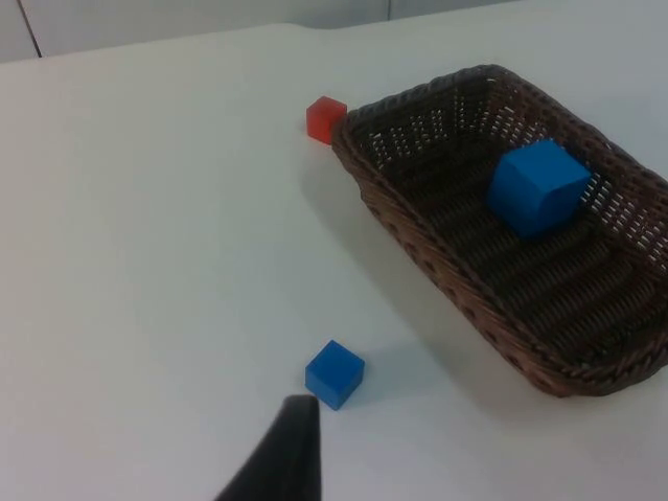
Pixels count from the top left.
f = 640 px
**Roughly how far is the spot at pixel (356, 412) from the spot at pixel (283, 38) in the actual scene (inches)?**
18.0 inches

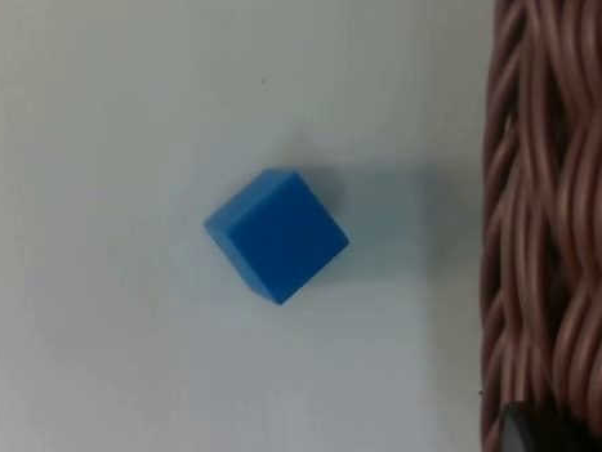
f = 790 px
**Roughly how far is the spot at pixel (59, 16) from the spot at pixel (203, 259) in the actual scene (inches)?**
3.4 inches

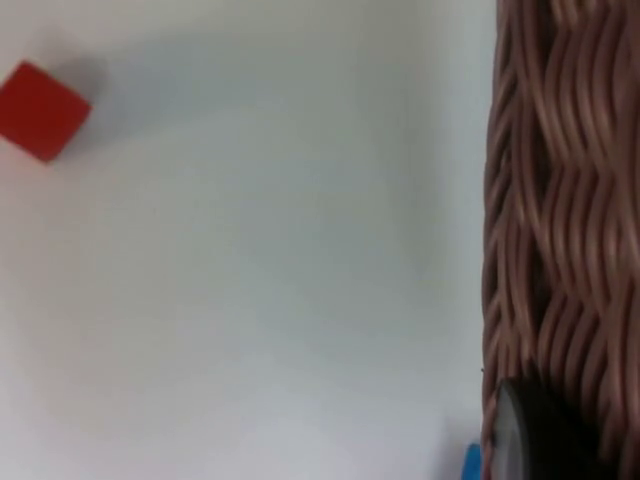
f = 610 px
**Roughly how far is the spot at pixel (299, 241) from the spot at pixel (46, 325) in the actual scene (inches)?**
4.7 inches

